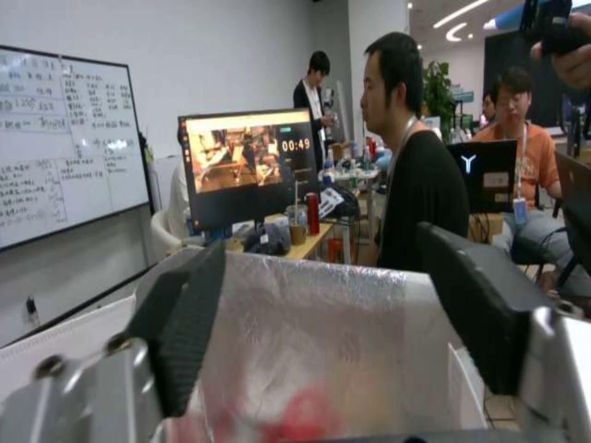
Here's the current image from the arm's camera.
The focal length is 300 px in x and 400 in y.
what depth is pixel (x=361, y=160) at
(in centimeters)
259.6 centimeters
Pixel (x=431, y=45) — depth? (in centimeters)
569.9 centimeters
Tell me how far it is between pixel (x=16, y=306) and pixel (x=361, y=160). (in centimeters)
263.1 centimeters
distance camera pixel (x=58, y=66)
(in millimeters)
2001 millimeters
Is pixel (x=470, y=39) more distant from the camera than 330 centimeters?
Yes
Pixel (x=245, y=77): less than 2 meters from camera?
No
